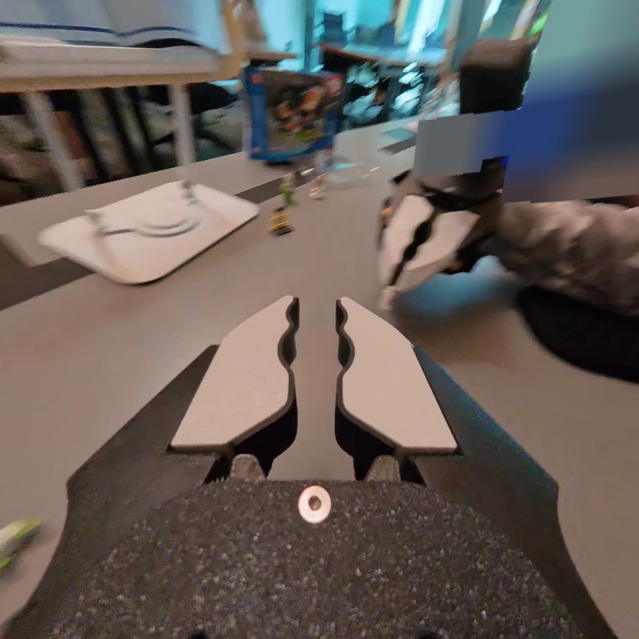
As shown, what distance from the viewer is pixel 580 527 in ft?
0.612

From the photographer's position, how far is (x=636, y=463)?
0.727 ft

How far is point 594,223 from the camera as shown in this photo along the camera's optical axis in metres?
0.287

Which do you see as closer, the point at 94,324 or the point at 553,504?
the point at 553,504

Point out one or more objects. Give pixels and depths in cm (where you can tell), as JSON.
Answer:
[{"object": "grey table", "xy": [205, 341]}, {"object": "white tray", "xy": [148, 228], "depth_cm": 34.2}, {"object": "blue lego box", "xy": [294, 114], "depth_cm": 51.1}]

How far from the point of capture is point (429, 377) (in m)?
0.082

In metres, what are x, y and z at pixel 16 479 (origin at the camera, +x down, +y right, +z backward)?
(0.100, -0.189, -0.167)

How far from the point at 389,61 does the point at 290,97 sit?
295.4 centimetres

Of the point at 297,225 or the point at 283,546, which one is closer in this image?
the point at 283,546

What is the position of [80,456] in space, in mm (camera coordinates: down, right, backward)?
(91, -160, -179)

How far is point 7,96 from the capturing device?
0.997 meters

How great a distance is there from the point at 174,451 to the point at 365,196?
54.0 cm

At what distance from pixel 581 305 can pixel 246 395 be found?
439 millimetres

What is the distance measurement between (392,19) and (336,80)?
5.572m

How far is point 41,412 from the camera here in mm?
194

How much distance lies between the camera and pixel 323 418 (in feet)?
0.708

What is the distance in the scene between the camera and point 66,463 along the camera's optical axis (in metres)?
0.176

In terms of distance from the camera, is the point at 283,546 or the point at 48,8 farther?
the point at 48,8
